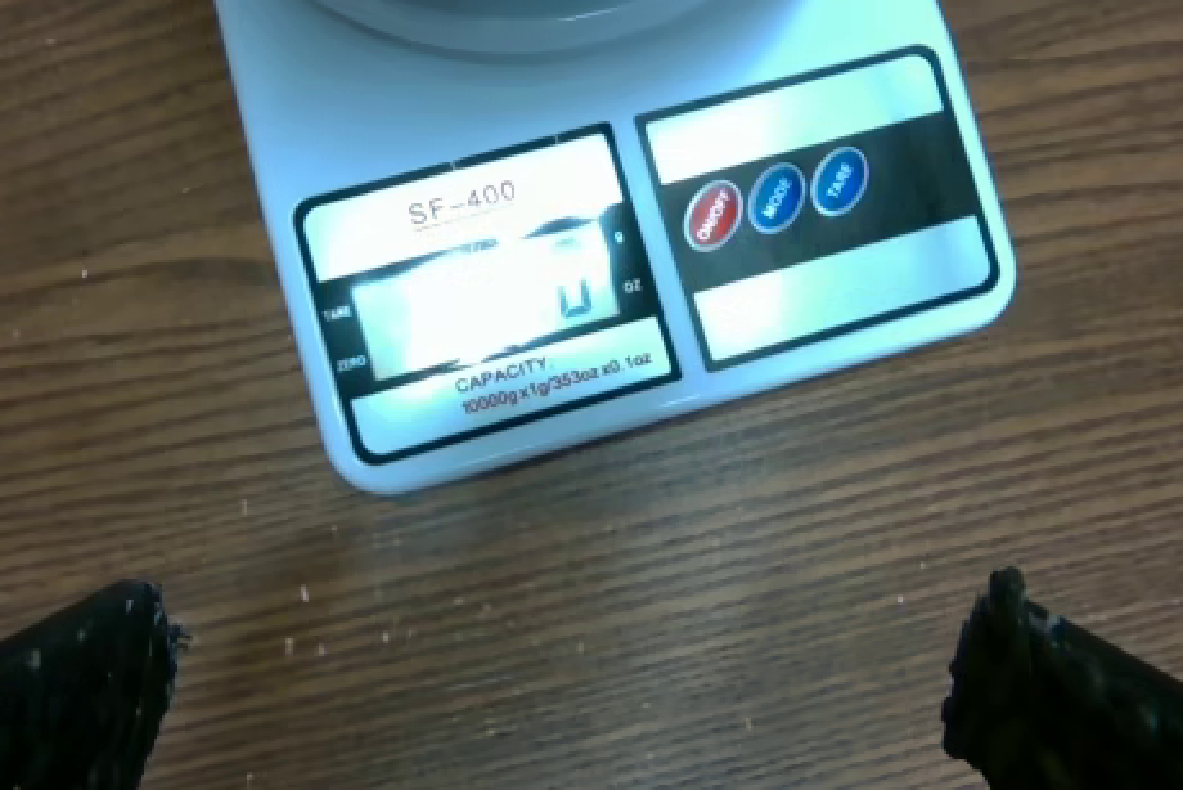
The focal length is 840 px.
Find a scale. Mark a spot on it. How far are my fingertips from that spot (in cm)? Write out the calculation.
Where the fingertips would meet: at (571, 635), depth ≈ 9.5 cm
Scale: at (631, 204), depth ≈ 17.5 cm
Forward = object depth - fingertip depth = 17.5 - 9.5 = 8.0 cm
Right of the fingertips ≈ 1.2 cm
Down from the fingertips ≈ -6.2 cm
Distance = √(forward² + right² + down²) = √(8.0² + 1.2² + (-6.2)²) = 10.2 cm
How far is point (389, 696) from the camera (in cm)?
17.5
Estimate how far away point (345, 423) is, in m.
0.169
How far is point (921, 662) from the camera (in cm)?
18.0
